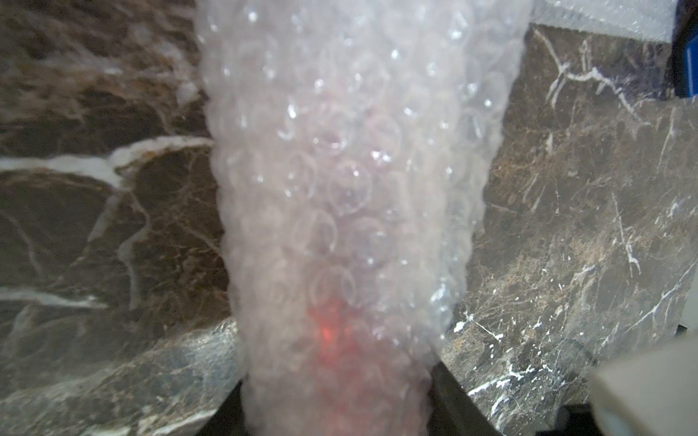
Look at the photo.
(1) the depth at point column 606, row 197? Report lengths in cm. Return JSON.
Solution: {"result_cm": 24.5}
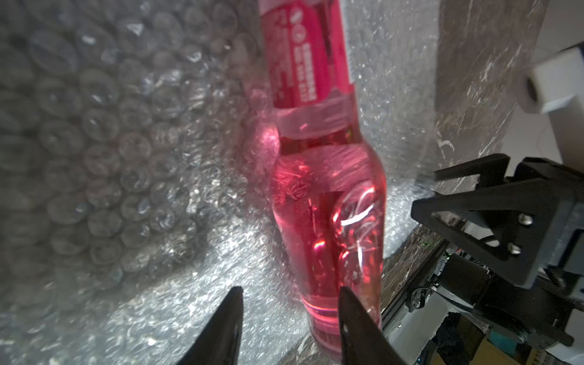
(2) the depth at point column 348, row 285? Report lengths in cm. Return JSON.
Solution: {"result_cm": 10.3}
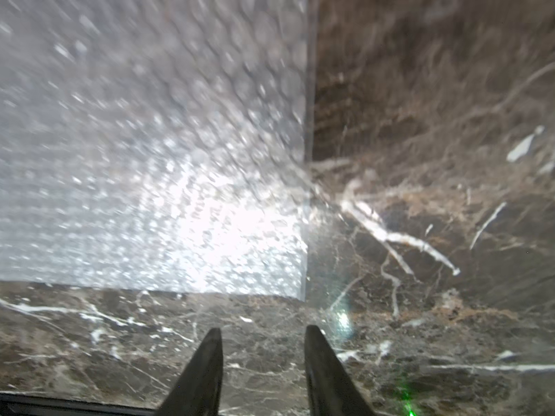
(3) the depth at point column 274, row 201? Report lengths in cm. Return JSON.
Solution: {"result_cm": 13.1}
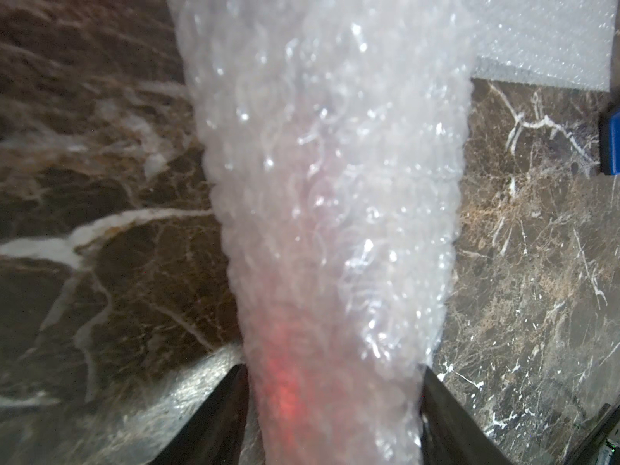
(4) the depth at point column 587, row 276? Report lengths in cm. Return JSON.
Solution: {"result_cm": 28.2}
